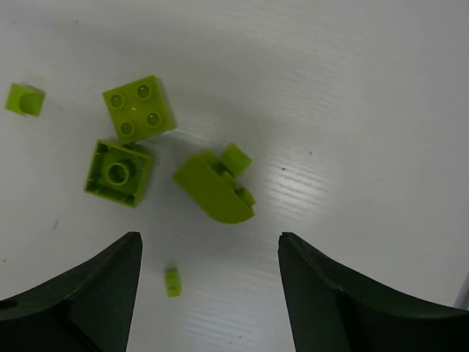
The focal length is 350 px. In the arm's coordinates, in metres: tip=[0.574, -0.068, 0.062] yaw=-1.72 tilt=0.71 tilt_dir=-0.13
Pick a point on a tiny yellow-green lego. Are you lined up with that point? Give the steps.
Tiny yellow-green lego: at (25, 99)
Where the gripper would land if lowered vertically: (211, 218)
Offset right in the picture ≈ -0.109 m
Offset up in the picture ≈ 0.068 m
Picture right, in the arm's axes = (cos(yaw), sin(yaw)) = (cos(-1.72), sin(-1.72)) = (-0.149, -0.989)
Picture up, in the arm's axes = (-sin(yaw), cos(yaw)) = (0.989, -0.149)
Move = offset right × picture right + offset up × picture up = -0.109 × (-0.149, -0.989) + 0.068 × (0.989, -0.149) = (0.083, 0.098) m
New position = tip + move = (0.574, -0.068) + (0.083, 0.098) = (0.657, 0.030) m
Distance to move = √(0.083² + 0.098²) = 0.128 m
Lined up (within 0.02 m)? 0.128 ≥ 0.02, so no
